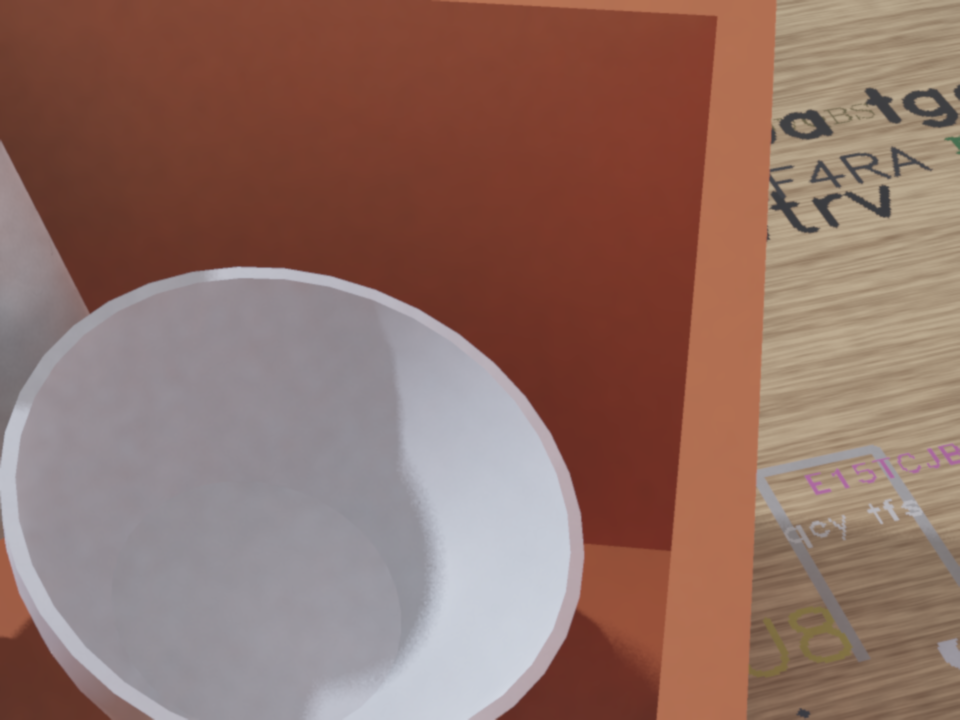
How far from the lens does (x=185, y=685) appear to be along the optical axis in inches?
16.10

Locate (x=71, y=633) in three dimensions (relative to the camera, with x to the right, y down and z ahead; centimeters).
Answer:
(-7.5, 5.0, 36.0)

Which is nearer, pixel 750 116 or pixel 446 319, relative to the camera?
pixel 750 116

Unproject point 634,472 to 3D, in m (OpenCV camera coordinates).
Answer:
(0.041, 0.030, 0.524)

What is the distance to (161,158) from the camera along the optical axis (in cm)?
47.9

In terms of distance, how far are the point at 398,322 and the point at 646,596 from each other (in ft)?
0.438

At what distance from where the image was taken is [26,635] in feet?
1.708

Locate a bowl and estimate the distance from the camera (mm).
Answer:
[286, 508], 444 mm

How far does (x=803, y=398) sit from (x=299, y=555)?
0.210 m

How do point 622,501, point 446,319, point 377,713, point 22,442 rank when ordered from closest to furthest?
1. point 22,442
2. point 377,713
3. point 446,319
4. point 622,501

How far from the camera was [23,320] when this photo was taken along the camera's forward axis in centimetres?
42.3

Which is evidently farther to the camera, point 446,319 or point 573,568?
point 446,319

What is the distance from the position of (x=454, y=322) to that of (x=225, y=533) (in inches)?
3.70

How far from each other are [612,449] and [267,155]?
4.78 inches

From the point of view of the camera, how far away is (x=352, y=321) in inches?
17.18

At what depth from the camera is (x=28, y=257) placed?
426 mm

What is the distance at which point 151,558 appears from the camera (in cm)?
42.5

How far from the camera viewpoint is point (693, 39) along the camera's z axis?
43.8 centimetres
